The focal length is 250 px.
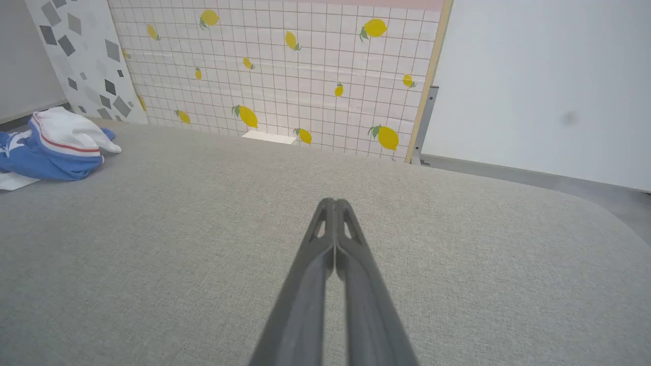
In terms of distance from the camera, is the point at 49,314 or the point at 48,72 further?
the point at 48,72

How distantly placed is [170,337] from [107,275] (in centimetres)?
10.5

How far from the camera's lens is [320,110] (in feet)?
3.16

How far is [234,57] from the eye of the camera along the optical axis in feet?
3.07

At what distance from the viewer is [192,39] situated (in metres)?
0.94

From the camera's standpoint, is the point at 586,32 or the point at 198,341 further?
the point at 586,32

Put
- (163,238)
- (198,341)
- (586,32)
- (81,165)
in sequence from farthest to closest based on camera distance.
1. (586,32)
2. (81,165)
3. (163,238)
4. (198,341)

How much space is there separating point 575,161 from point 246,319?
1.31 metres

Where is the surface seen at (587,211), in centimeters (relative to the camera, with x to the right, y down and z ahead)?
(41.9, 4.7, 38.9)

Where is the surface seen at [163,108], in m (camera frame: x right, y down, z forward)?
(-0.758, -0.343, 1.151)

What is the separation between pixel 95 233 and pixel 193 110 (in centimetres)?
96.5

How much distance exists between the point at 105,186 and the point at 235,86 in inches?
29.51

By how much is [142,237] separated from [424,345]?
0.31 m

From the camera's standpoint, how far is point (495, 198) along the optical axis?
389 mm

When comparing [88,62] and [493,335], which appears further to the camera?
[88,62]

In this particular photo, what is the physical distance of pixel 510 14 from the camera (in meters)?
0.78

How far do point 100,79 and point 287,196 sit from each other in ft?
4.60

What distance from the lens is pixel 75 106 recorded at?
1.31m

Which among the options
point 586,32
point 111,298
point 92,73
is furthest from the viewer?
point 92,73

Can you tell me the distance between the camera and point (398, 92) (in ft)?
2.80

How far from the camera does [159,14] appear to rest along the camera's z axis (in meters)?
0.91

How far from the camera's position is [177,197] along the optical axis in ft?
1.12

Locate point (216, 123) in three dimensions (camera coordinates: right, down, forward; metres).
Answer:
(-0.492, -0.263, 1.125)
